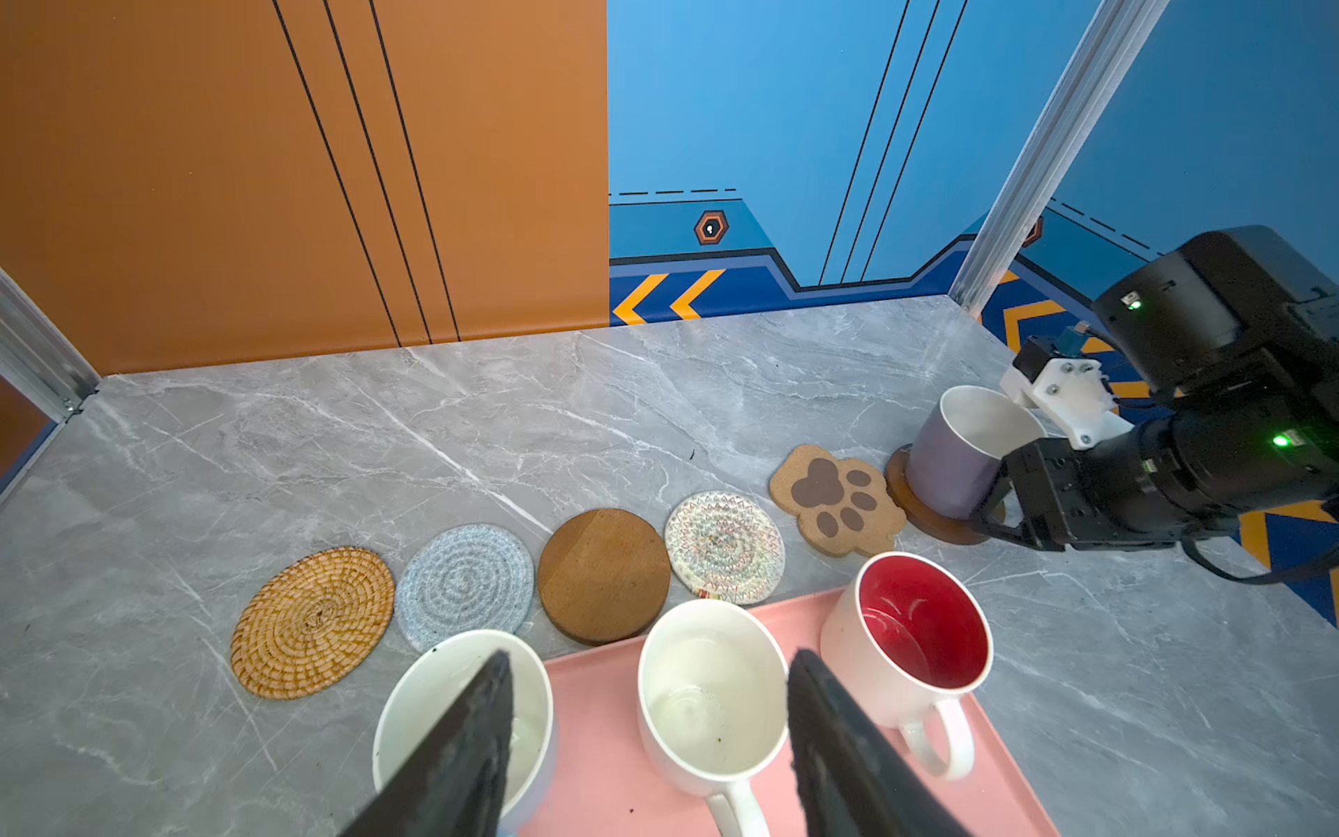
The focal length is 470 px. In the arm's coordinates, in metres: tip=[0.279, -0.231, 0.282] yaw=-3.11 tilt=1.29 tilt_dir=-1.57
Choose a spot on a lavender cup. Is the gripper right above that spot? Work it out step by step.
Lavender cup: pixel (948, 463)
Spot straight below the gripper: below the picture
Offset right in the picture ~ 0.279 m
Offset up in the picture ~ 0.231 m
Picture right, in the arm's axes = (cos(yaw), sin(yaw)) = (cos(-3.11), sin(-3.11)) = (-1.000, -0.032)
Picture up, in the arm's axes = (-sin(yaw), cos(yaw)) = (0.032, -1.000)
Move = offset right * picture right + offset up * picture up = 0.279 * (-1.000, -0.032) + 0.231 * (0.032, -1.000) = (-0.272, -0.240) m
Target = tip + move = (0.279, -0.231) + (-0.272, -0.240) = (0.007, -0.471) m
Distance to move = sqrt((-0.272)**2 + (-0.240)**2) = 0.363 m
Lined up (within 0.02 m)? 0.363 >= 0.02, so no
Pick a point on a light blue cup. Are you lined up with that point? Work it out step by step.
Light blue cup: pixel (427, 704)
Spot straight below the gripper: below the picture
Offset right in the picture ~ -0.099 m
Offset up in the picture ~ 0.050 m
Picture right, in the arm's axes = (cos(yaw), sin(yaw)) = (cos(-3.11), sin(-3.11)) = (-1.000, -0.032)
Picture up, in the arm's axes = (-sin(yaw), cos(yaw)) = (0.032, -1.000)
Move = offset right * picture right + offset up * picture up = -0.099 * (-1.000, -0.032) + 0.050 * (0.032, -1.000) = (0.101, -0.047) m
Target = tip + move = (0.279, -0.231) + (0.101, -0.047) = (0.380, -0.278) m
Distance to move = sqrt(0.101**2 + (-0.047)**2) = 0.111 m
Lined up (within 0.02 m)? 0.111 >= 0.02, so no
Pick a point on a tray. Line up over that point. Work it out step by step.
Tray: pixel (600, 759)
Spot straight below the gripper: below the picture
Offset right in the picture ~ -0.006 m
Offset up in the picture ~ 0.045 m
Picture right, in the arm's axes = (cos(yaw), sin(yaw)) = (cos(-3.11), sin(-3.11)) = (-1.000, -0.032)
Picture up, in the arm's axes = (-sin(yaw), cos(yaw)) = (0.032, -1.000)
Move = offset right * picture right + offset up * picture up = -0.006 * (-1.000, -0.032) + 0.045 * (0.032, -1.000) = (0.007, -0.045) m
Target = tip + move = (0.279, -0.231) + (0.007, -0.045) = (0.286, -0.276) m
Distance to move = sqrt(0.007**2 + (-0.045)**2) = 0.046 m
Lined up to begin with (within 0.02 m)? 0.046 >= 0.02, so no
